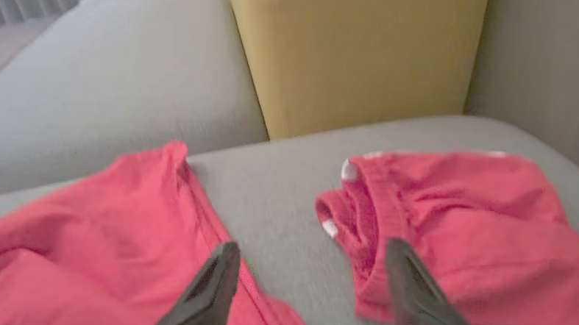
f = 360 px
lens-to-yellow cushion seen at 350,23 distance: 0.464 metres
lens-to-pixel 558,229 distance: 0.209 metres
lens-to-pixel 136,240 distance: 0.290 metres
